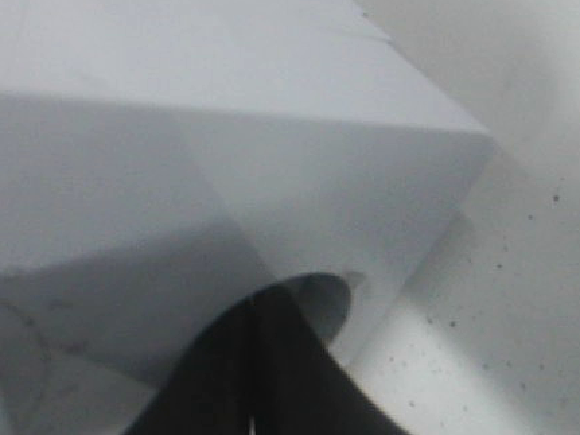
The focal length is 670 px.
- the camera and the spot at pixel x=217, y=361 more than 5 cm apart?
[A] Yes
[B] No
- A
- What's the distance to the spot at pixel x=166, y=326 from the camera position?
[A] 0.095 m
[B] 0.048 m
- A
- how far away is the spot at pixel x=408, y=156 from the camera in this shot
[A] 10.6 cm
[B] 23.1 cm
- A
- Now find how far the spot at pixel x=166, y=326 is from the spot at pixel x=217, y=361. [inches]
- 0.4 in
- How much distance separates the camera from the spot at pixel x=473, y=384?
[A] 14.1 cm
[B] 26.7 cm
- A
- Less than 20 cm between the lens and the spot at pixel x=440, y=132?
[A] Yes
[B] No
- A
